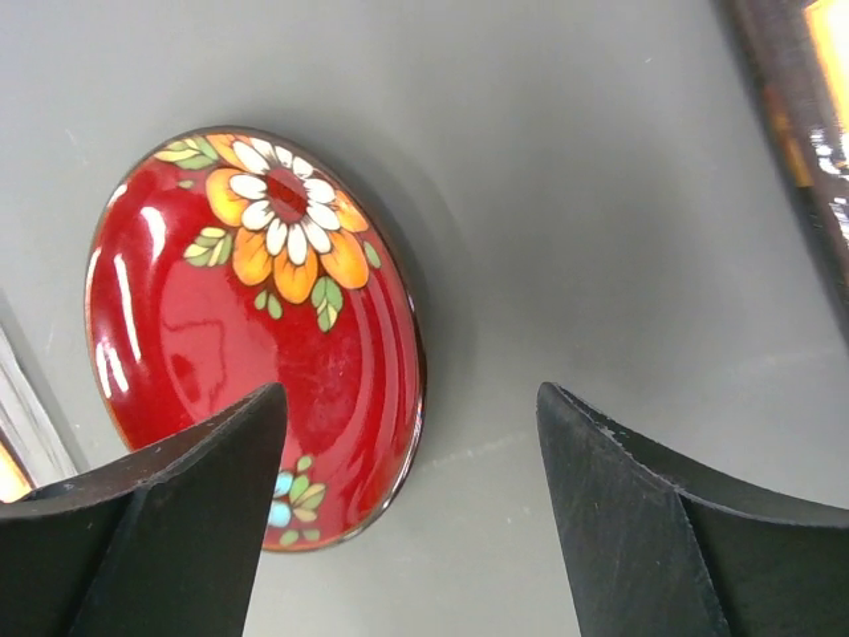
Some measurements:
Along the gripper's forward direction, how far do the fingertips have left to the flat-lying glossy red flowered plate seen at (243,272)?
2.4 inches
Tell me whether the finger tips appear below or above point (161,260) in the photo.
Below
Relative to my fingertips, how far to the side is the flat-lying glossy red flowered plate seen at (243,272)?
Left: 2.5 inches
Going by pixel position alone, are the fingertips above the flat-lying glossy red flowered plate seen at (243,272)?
No
